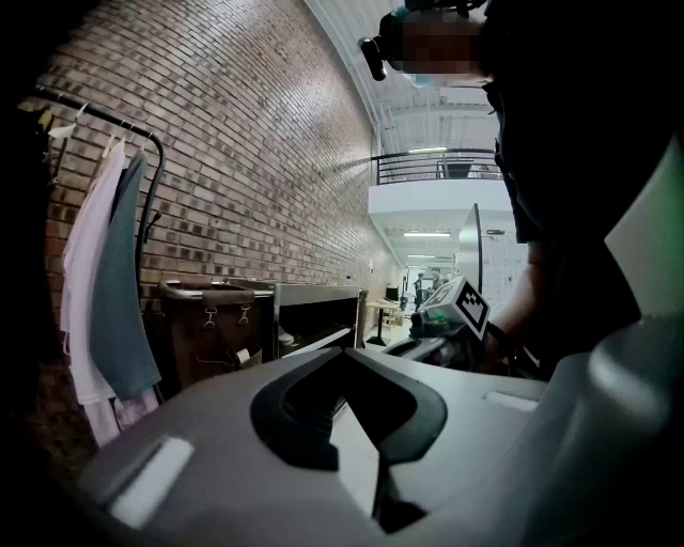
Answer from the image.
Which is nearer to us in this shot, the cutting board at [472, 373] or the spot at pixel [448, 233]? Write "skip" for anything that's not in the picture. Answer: skip
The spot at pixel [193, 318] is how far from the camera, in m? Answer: It's 0.31 m away.
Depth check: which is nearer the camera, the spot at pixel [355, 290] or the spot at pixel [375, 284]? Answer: The spot at pixel [355, 290] is closer to the camera.
